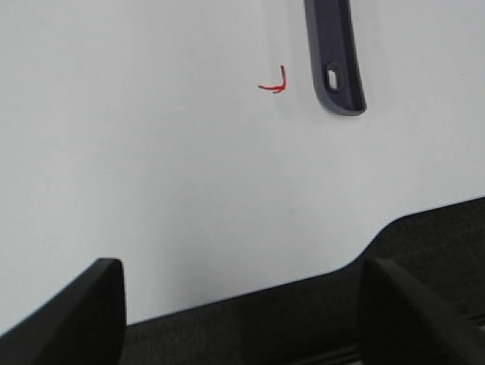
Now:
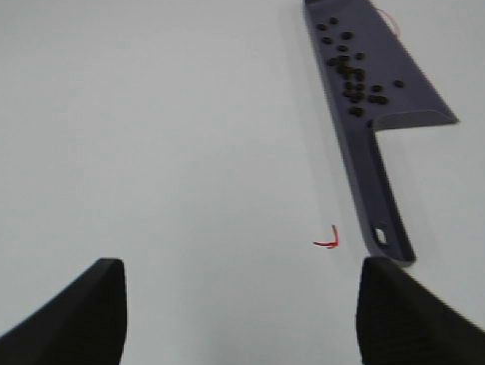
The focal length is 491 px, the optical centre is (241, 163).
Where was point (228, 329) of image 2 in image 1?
[161, 179]
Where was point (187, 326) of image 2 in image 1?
[116, 176]
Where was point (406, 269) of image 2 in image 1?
[354, 119]
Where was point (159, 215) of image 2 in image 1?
[77, 47]
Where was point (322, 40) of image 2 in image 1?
out of view
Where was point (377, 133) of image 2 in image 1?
out of view
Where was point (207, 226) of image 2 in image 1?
[136, 63]
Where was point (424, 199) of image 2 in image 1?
[387, 35]
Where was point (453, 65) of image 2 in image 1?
out of view
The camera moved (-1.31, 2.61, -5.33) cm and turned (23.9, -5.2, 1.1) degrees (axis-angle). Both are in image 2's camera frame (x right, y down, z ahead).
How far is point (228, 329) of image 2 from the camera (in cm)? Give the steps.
Match in image 1: (161, 179)
Lens distortion: small
With the camera's turn undone = (161, 179) rotated by (-23.9, 5.2, -1.1) degrees = (203, 400)
Shift in y = 400 - 329 = 71 px
Pixels from centre = 400 - 163 = 237 px
Depth = (focal length × move down - pixels from centre × move ahead) / shift = (491 × 2.61 - 237 × (-5.33)) / 71 = (1281.51 - (-1263.21)) / 71 = 2544.72 / 71 = 35.8 cm
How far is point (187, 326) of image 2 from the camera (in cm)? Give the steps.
Match in image 1: (116, 176)
Lens distortion: small
With the camera's turn undone = (116, 176) rotated by (-23.9, 5.2, -1.1) degrees = (155, 396)
Shift in y = 396 - 326 = 70 px
Pixels from centre = 396 - 163 = 233 px
Depth = (focal length × move down - pixels from centre × move ahead) / shift = (491 × 2.61 - 233 × (-5.33)) / 70 = (1281.51 - (-1241.89)) / 70 = 2523.4 / 70 = 36.0 cm
